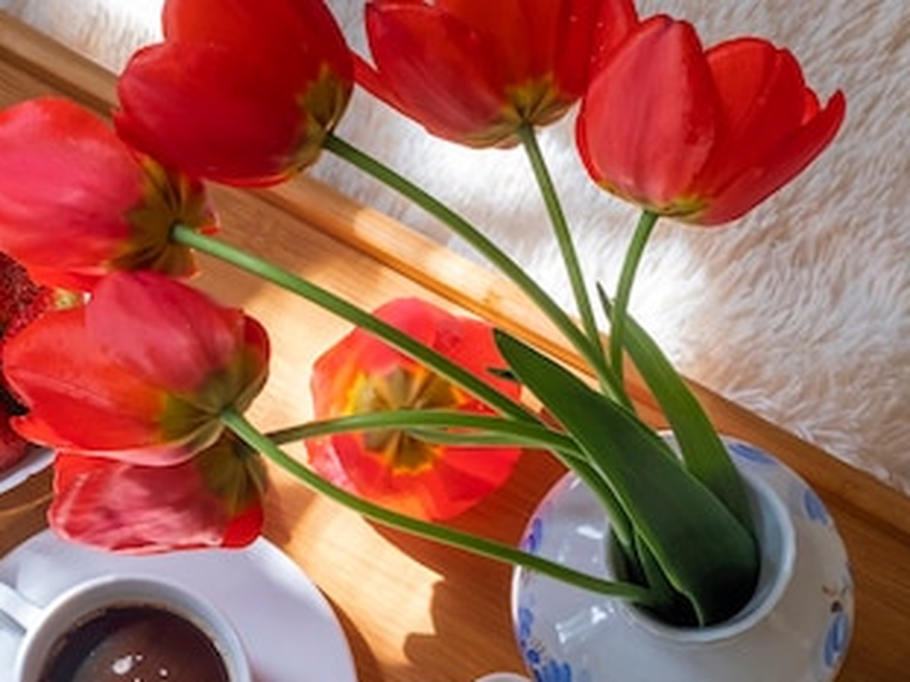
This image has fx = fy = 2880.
The range from the camera to the white ceramic vase is 91.1 cm.
